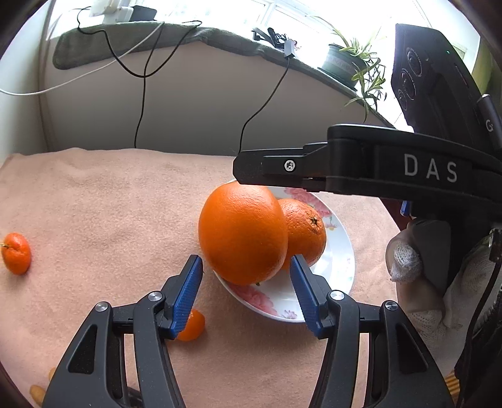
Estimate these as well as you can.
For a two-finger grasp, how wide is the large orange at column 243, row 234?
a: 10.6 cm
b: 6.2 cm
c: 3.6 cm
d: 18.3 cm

b

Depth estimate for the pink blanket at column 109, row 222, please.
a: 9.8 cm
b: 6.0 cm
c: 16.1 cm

c

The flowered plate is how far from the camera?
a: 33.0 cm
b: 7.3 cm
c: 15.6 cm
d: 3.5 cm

c

